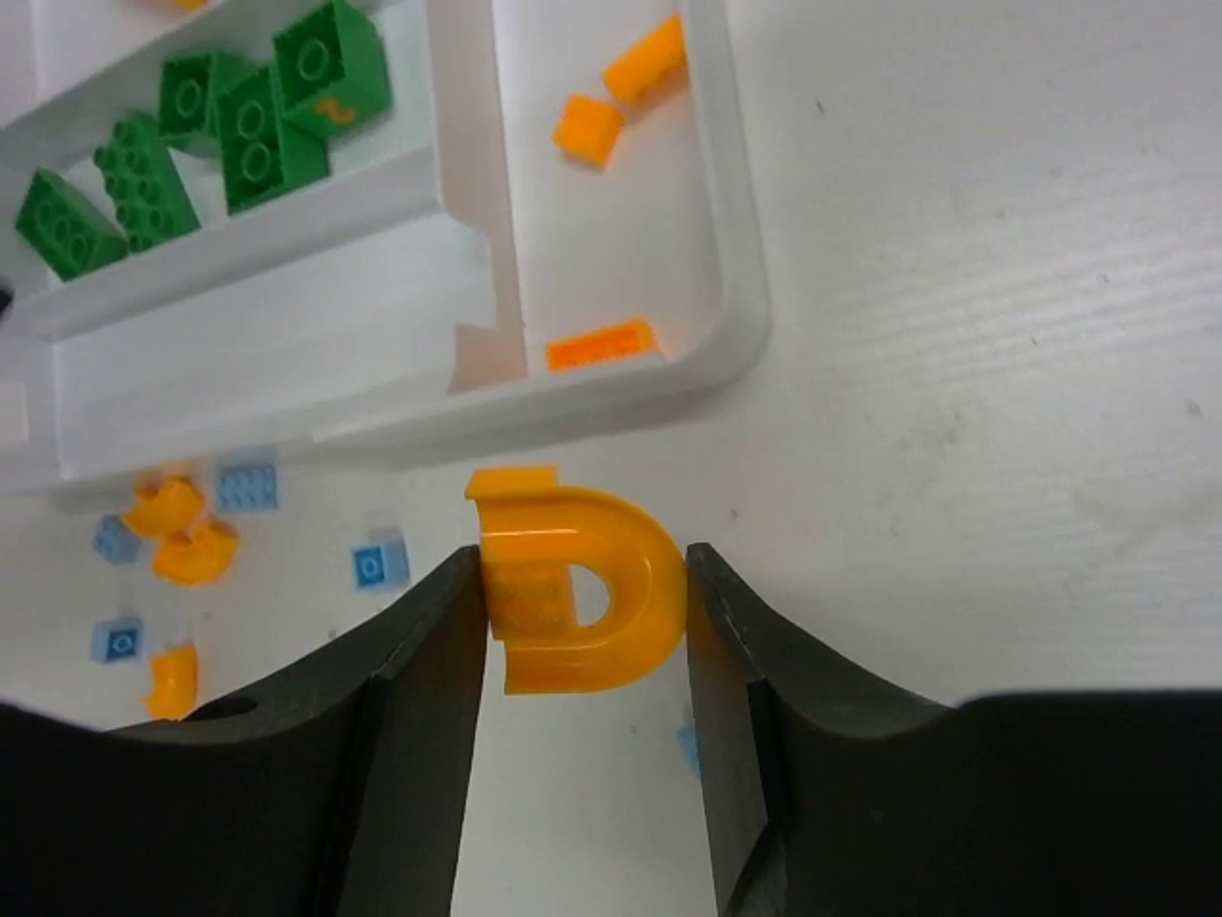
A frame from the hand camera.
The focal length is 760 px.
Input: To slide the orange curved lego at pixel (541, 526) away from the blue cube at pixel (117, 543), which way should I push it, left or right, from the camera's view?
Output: right
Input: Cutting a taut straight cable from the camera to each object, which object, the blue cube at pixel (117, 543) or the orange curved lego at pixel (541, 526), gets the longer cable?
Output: the blue cube
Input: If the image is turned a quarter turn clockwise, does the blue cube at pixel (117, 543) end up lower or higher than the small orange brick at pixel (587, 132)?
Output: higher
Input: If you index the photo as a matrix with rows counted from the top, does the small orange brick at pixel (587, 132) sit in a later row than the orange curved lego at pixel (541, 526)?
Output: no
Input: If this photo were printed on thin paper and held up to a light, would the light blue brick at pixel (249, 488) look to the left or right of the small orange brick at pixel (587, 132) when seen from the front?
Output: left
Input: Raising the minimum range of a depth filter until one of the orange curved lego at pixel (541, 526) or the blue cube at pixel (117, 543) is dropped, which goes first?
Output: the orange curved lego
